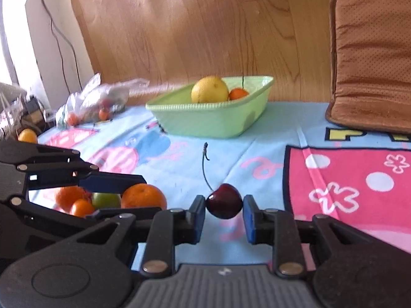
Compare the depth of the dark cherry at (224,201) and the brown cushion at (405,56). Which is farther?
The brown cushion.
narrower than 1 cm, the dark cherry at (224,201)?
Nope.
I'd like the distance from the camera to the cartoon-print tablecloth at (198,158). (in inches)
11.0 in.
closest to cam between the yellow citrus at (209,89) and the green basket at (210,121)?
The green basket.
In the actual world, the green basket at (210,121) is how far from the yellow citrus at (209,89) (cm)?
10.3 cm.
